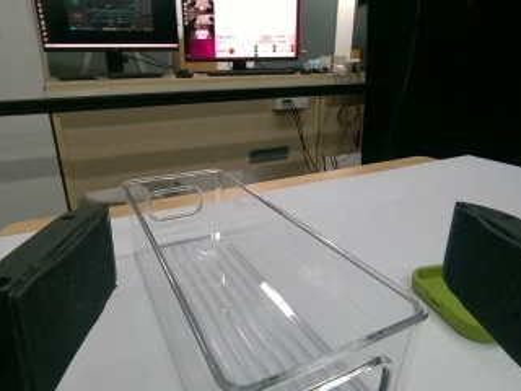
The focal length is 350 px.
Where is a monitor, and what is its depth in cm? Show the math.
Pixel: (240, 31)
Endpoints: (184, 35), (298, 35)
Apparent size = 298 - 184 = 114 px
True size ≈ 60.5 cm
Depth = focal length · true size / apparent size = 350 · 60.5 / 114 = 185.7 cm
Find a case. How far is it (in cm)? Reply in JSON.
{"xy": [284, 318], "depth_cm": 25.9}
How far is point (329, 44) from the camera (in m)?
2.820
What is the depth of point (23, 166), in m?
1.267
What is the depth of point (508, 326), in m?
0.072
